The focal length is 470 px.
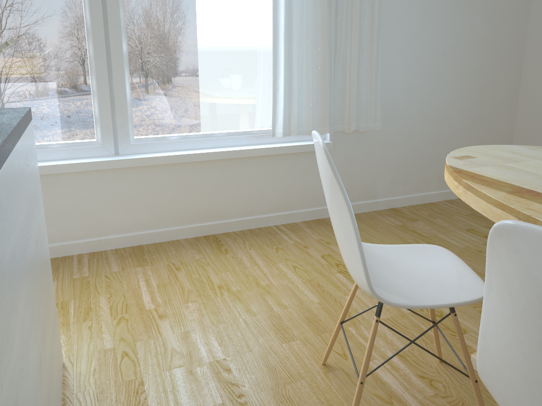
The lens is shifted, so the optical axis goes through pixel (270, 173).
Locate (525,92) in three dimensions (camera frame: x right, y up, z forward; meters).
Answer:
(1.99, 0.64, 3.66)

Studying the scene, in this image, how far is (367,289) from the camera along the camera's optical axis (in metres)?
1.22

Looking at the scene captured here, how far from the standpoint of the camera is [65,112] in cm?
259

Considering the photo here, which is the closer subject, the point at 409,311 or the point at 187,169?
the point at 409,311

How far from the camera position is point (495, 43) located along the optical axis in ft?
11.5

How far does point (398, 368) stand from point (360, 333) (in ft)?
0.78

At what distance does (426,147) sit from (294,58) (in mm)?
1303

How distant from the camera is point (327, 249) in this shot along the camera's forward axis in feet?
9.04

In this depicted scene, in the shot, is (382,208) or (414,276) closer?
(414,276)

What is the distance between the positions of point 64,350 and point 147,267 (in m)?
0.74

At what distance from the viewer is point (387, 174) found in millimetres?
3407

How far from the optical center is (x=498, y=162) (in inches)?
68.3

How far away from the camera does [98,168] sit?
259 cm

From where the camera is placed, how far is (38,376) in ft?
3.55

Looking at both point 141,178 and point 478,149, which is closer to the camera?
point 478,149

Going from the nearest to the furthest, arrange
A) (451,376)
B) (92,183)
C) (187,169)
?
(451,376) → (92,183) → (187,169)

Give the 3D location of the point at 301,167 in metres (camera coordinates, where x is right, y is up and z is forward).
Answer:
(0.21, 0.04, 3.13)

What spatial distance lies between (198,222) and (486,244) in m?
1.76

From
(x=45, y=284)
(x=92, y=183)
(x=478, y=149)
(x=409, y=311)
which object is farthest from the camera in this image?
(x=92, y=183)

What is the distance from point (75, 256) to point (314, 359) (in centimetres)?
158

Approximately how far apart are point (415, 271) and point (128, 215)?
71.7 inches

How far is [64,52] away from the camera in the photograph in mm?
2518

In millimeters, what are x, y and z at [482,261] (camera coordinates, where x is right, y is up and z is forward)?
(1173, -487, 2593)
